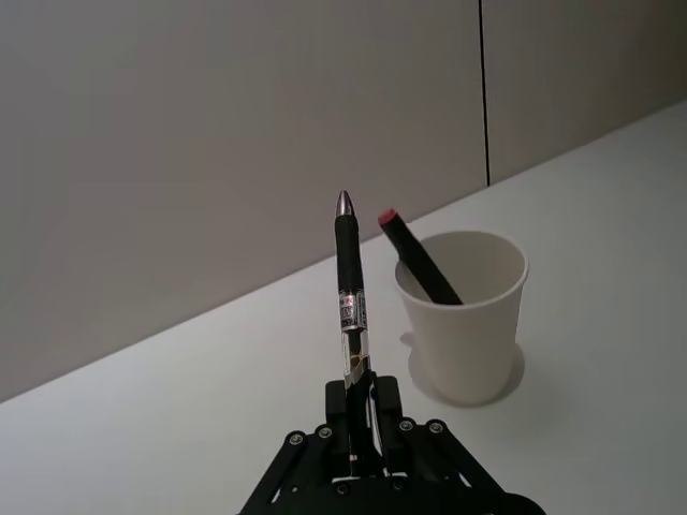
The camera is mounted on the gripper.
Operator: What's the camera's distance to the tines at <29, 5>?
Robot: The camera can't see the tines from here.
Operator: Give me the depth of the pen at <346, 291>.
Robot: 17.9 centimeters
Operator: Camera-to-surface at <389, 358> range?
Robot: 37.2 centimeters
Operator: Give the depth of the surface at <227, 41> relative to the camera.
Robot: 38.3 centimeters
